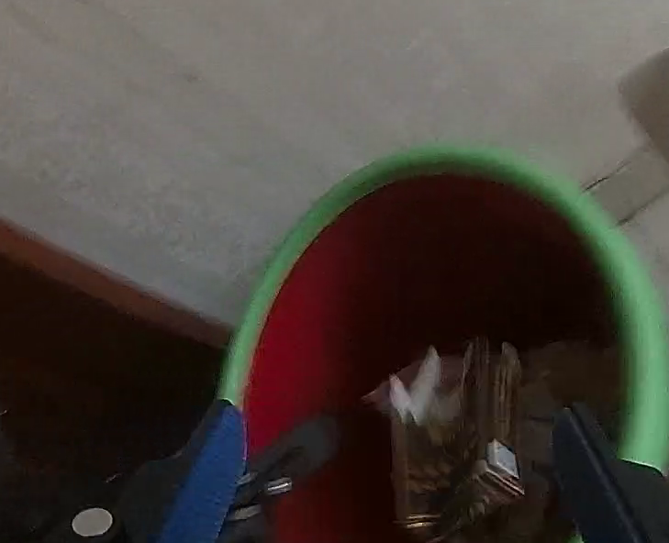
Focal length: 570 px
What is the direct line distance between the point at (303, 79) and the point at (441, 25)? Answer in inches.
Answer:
~5.3 in
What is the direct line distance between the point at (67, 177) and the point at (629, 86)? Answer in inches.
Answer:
~19.3 in
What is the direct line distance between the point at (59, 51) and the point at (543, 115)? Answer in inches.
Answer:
~19.2 in
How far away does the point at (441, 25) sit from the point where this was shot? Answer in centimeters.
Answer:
~46.4 cm
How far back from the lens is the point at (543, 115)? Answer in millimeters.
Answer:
~565 mm
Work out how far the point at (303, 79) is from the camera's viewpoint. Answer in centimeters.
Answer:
~48.6 cm
